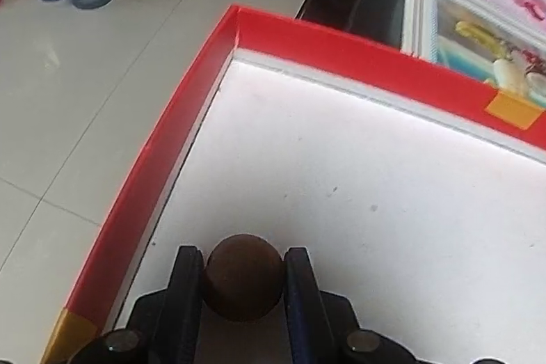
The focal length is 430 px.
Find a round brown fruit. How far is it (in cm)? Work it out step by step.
Position in the image: (244, 277)
Opposite edges: (241, 322), (245, 233)
Size in pixels = √((245 − 241)² + (322 − 233)²) = 89 px
Actual size ≈ 2.5 cm
Distance from the camera = focal length × actual size ÷ size in pixels = 430 × 2.5 ÷ 89 = 12.1 cm
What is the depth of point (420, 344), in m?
0.121
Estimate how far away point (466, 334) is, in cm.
12.3
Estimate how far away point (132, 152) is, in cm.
109.1
